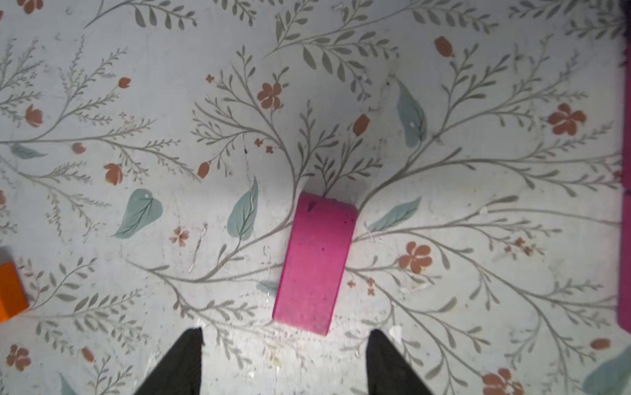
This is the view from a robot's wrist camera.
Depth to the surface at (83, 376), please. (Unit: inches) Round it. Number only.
7
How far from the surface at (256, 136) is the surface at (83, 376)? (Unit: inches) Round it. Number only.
7
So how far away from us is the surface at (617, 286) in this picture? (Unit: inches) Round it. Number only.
6
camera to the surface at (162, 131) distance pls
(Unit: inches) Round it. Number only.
6
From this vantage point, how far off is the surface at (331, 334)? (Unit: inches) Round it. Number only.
7
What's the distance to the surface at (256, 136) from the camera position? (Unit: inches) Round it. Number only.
6
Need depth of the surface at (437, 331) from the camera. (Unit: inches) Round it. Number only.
7
